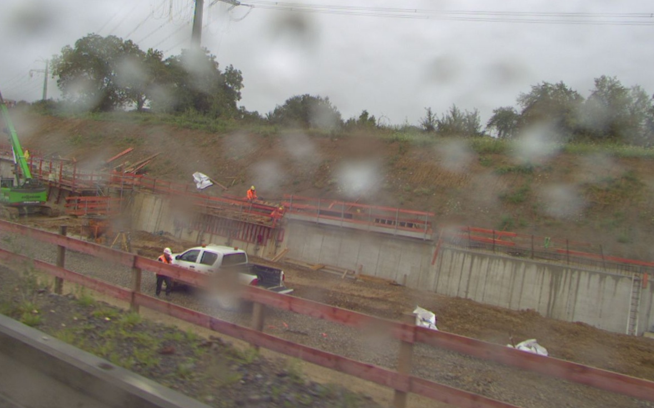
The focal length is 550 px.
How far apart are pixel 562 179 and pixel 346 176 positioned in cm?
1413

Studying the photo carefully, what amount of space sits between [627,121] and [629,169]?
1310 cm

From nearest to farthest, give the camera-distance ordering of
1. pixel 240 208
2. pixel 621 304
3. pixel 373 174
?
pixel 621 304
pixel 240 208
pixel 373 174

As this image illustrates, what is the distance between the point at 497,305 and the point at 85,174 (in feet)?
123

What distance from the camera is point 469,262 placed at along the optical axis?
2902 cm

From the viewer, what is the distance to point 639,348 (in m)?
19.5

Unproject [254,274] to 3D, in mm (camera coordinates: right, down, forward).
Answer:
(-2392, 2217, 17959)

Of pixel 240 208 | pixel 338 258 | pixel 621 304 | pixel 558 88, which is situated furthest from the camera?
pixel 558 88

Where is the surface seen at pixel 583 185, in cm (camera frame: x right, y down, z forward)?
(1476, -103, 3242)

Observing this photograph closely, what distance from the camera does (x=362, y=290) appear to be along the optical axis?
2506 cm

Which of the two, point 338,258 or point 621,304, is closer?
point 621,304

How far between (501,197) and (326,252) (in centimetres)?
1093

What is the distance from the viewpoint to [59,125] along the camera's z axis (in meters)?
67.8

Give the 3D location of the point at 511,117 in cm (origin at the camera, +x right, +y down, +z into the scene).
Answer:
(1744, -796, 5268)

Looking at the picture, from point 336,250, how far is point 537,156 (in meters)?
14.5

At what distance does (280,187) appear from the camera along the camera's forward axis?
40631mm

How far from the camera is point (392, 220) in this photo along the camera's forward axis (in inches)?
1238

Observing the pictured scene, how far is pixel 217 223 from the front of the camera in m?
38.3

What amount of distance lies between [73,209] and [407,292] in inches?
1063

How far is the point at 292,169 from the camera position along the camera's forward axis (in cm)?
4234

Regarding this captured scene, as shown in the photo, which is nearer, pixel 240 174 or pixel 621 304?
pixel 621 304

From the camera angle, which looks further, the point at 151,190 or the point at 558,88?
the point at 558,88

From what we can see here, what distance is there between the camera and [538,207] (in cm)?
3176
